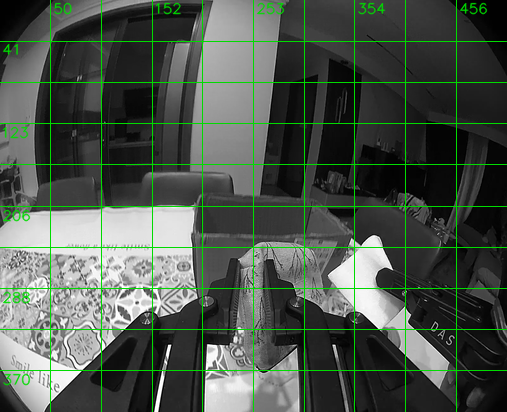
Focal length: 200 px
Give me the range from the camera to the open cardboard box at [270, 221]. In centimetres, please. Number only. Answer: 39.6
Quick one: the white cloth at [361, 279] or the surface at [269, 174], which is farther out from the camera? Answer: surface at [269, 174]
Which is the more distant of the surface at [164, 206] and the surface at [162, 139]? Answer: surface at [162, 139]
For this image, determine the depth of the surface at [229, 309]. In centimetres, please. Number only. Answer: 7.7
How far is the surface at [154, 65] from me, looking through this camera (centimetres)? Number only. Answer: 228.3
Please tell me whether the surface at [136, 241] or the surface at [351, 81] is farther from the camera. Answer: surface at [351, 81]
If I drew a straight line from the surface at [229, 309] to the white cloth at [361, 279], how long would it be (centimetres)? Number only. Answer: 14.6
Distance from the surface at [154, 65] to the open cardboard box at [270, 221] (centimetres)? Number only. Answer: 361.1
